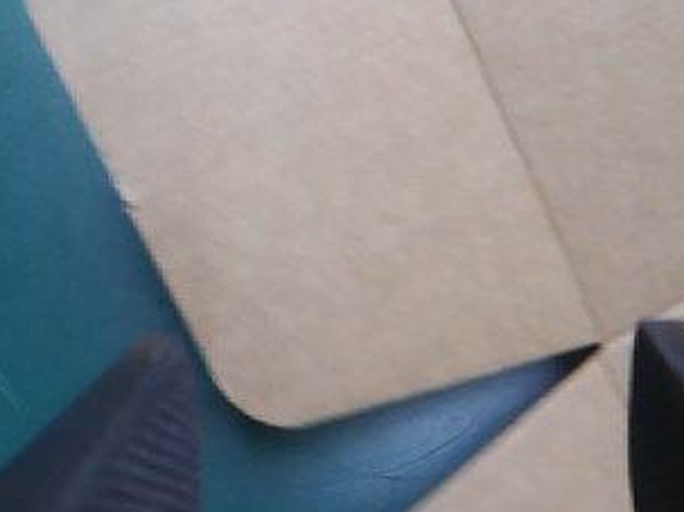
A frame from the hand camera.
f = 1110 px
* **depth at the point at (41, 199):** 333 millimetres
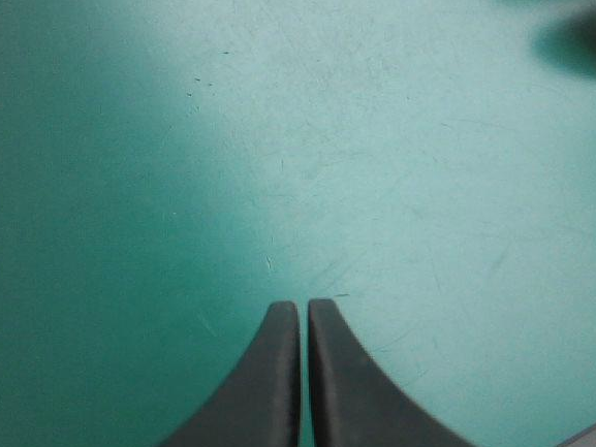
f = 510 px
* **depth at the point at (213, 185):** 348 millimetres
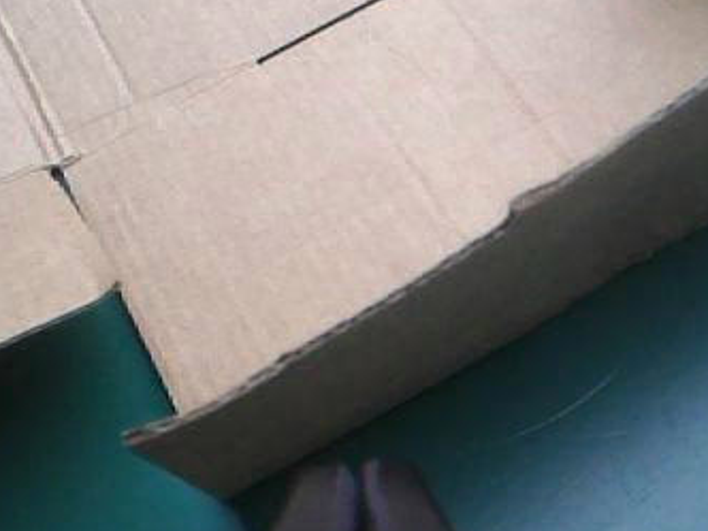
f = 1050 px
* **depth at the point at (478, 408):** 235 millimetres
